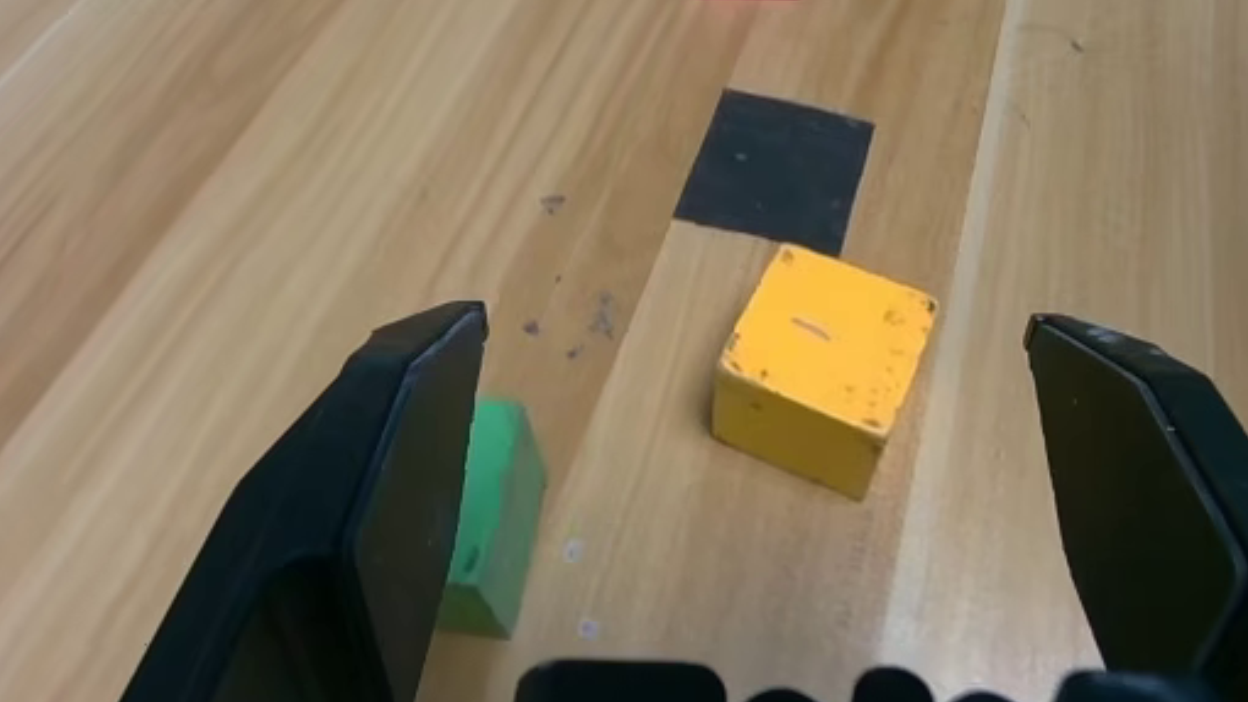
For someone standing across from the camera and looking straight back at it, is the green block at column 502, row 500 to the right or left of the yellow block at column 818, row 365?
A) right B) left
A
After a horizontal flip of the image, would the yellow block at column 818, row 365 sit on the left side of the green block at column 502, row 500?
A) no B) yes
B
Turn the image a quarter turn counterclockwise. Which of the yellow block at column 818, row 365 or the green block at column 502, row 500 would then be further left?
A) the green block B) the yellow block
B
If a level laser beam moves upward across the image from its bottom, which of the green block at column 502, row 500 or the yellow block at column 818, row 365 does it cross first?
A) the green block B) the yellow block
A
